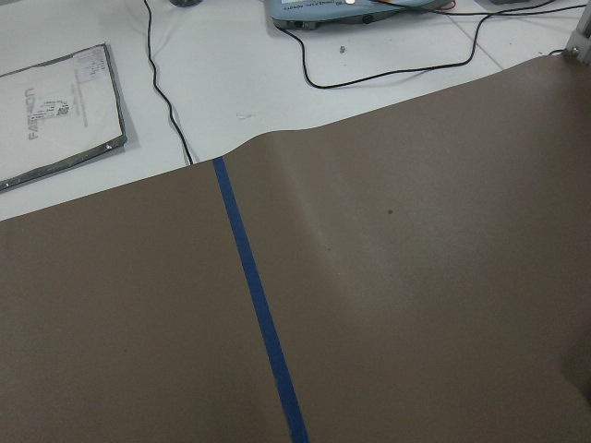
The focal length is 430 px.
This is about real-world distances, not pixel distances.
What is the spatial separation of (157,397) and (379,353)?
0.487ft

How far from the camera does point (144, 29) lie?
73.8 cm

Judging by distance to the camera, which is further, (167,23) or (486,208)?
(167,23)

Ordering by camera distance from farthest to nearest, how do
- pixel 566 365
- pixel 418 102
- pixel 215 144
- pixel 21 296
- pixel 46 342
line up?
pixel 215 144
pixel 418 102
pixel 21 296
pixel 46 342
pixel 566 365

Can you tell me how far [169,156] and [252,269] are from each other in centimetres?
29.0

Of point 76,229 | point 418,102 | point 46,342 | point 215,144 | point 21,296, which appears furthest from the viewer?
point 215,144

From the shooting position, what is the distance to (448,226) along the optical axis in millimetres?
333

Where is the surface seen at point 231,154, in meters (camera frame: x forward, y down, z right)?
(0.397, -0.064, -0.060)

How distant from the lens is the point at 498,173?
358 millimetres

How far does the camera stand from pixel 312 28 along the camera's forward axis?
2.233ft

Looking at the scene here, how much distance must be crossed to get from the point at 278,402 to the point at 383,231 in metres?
0.15

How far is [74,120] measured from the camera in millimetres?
612

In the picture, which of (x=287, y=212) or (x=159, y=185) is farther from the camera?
(x=159, y=185)

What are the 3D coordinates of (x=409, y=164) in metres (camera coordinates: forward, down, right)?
(0.372, -0.051, 0.098)

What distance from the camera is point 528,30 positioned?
636 millimetres

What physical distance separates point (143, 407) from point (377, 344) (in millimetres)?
158

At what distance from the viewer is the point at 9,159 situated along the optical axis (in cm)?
58.0

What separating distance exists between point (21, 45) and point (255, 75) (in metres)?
0.44

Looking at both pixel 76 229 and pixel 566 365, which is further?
pixel 76 229

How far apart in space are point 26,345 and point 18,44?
66.4cm

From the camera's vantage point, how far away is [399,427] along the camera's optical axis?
10.05 inches

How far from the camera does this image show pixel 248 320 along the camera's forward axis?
0.30 meters

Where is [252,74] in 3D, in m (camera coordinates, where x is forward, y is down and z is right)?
(0.638, -0.223, -0.064)
